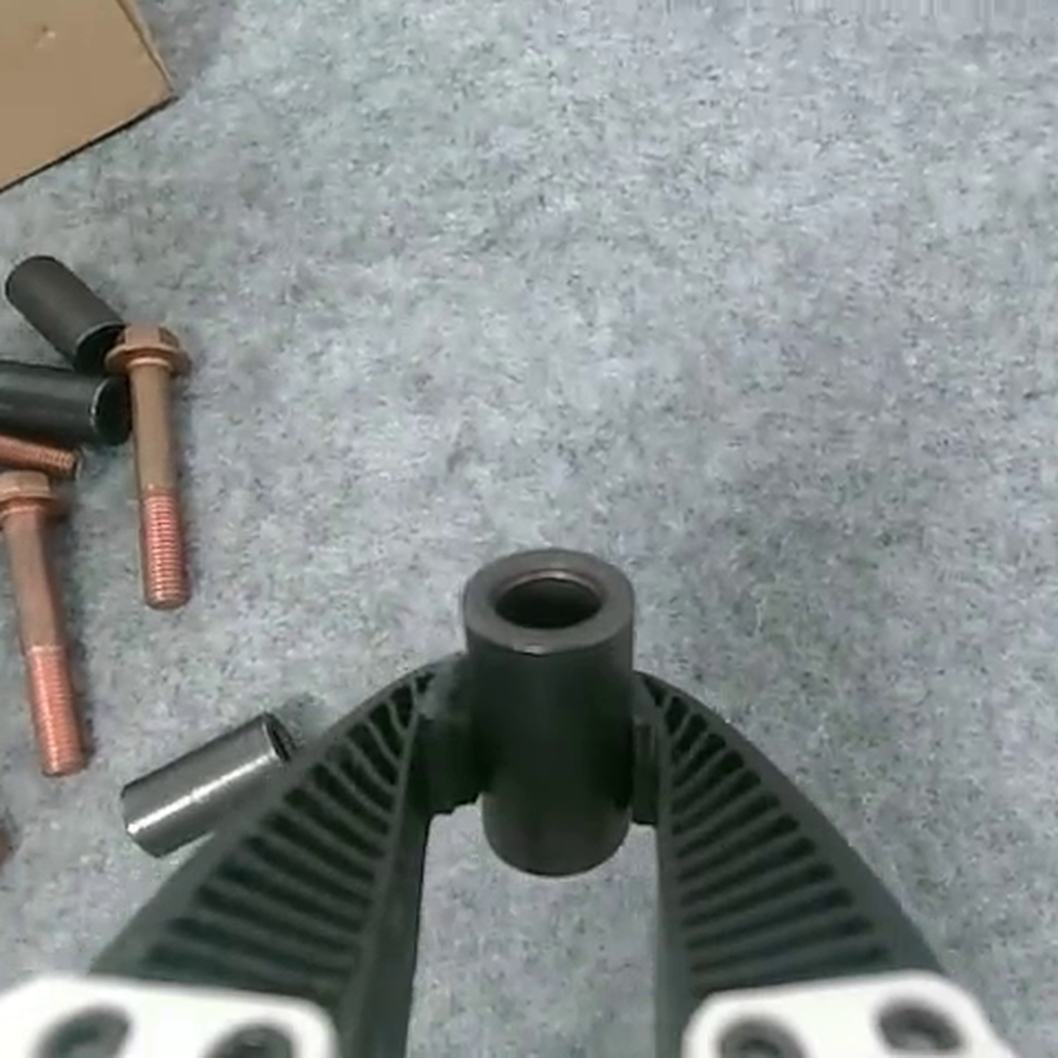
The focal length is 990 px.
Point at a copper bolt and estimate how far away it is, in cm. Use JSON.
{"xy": [23, 501], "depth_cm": 24.2}
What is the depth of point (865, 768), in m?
0.22
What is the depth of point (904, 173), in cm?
28.3
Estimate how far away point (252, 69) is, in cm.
31.2
